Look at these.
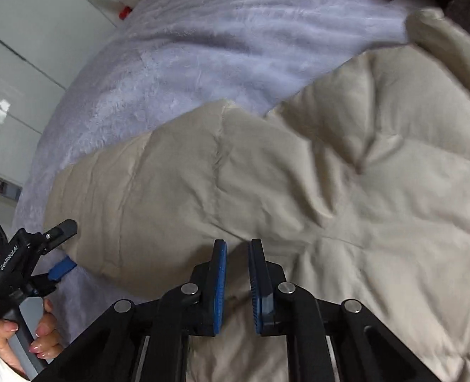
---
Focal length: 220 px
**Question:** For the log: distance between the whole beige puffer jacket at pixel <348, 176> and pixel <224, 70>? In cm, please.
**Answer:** Going straight from the whole beige puffer jacket at pixel <348, 176> to pixel <224, 70> covers 19.1 cm.

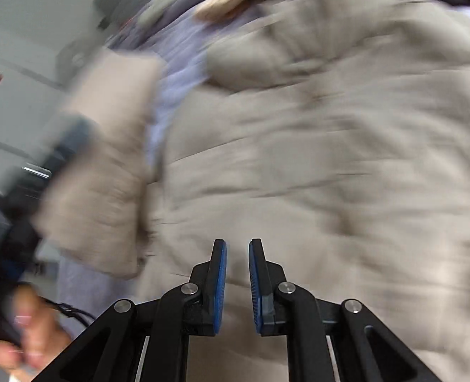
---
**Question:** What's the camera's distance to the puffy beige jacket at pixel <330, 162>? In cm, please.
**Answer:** Measured from the camera, the puffy beige jacket at pixel <330, 162> is 13.2 cm away.

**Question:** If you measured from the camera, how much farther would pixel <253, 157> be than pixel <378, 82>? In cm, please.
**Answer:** The depth gap between pixel <378, 82> and the farther pixel <253, 157> is 5.5 cm.

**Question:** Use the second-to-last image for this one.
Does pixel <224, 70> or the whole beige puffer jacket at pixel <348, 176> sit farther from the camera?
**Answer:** Of pixel <224, 70> and the whole beige puffer jacket at pixel <348, 176>, the more remote from the camera is pixel <224, 70>.

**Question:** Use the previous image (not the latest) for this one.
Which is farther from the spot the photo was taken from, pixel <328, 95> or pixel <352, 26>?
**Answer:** Out of pixel <328, 95> and pixel <352, 26>, the one further from the camera is pixel <352, 26>.

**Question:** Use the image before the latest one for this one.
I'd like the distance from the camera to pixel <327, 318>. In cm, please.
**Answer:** The depth of pixel <327, 318> is 6.3 cm.

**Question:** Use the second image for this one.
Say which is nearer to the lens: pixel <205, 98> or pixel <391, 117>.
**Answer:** Between pixel <205, 98> and pixel <391, 117>, the lens is nearest to pixel <391, 117>.

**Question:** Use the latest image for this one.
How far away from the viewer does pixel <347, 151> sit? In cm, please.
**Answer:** The distance from the camera to pixel <347, 151> is 12.6 cm.

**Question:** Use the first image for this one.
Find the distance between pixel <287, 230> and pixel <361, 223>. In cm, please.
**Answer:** A straight line from pixel <287, 230> to pixel <361, 223> would be 4.2 cm long.

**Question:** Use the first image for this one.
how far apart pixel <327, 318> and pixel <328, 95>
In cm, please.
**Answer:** A string stretched from pixel <327, 318> to pixel <328, 95> would measure 13.2 cm.

